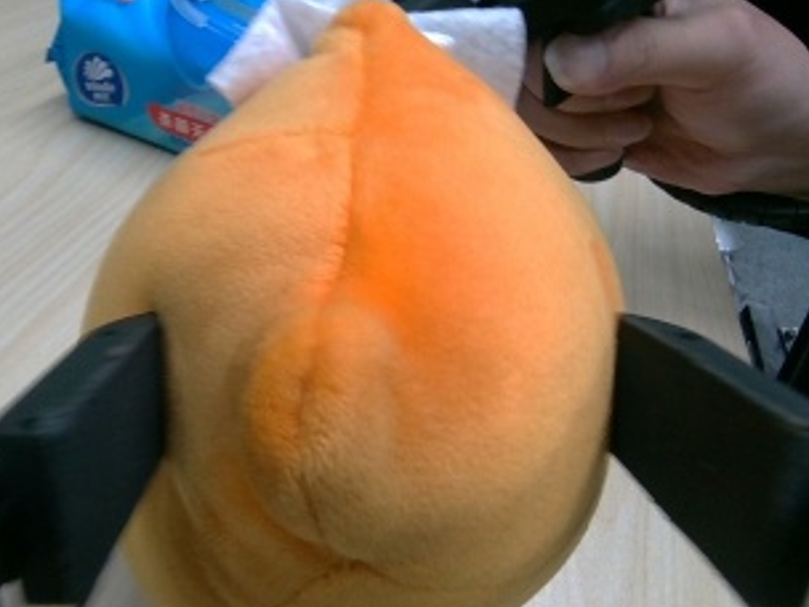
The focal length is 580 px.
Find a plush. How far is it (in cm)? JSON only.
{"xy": [360, 251], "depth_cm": 7.6}
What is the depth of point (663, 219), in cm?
34.1
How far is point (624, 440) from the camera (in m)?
0.089
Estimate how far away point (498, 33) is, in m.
0.134
